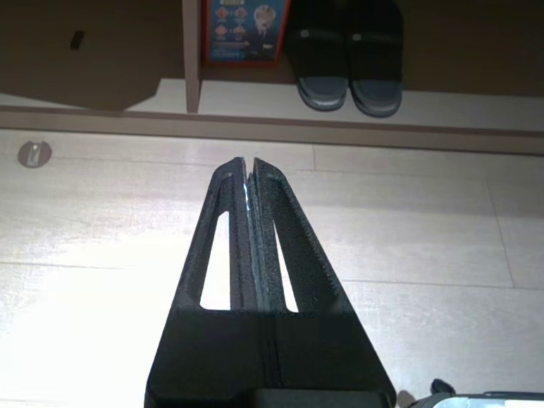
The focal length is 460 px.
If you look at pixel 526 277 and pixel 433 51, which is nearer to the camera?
pixel 526 277

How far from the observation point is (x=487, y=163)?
886mm

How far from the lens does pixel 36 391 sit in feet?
2.004

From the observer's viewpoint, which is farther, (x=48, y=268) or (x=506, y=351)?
(x=506, y=351)

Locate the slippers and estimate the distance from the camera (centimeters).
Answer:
(376,57), 81.9 centimeters

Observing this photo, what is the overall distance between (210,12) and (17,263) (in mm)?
500

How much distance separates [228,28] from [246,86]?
104 mm

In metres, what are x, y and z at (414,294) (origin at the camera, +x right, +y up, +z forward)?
(0.220, -0.141, 0.762)

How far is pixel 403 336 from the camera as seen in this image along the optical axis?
0.729 m

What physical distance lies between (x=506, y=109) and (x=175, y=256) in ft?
2.038

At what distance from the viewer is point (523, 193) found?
87.0 centimetres

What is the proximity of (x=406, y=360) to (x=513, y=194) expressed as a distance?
1.199 ft

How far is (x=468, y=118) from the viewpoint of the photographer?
0.829 metres

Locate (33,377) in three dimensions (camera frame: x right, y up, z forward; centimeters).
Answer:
(-34.1, -24.9, 61.7)

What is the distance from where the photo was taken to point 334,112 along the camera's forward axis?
0.796m

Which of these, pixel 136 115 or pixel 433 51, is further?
pixel 433 51

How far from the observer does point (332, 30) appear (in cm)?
82.2

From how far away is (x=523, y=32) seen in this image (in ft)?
3.049
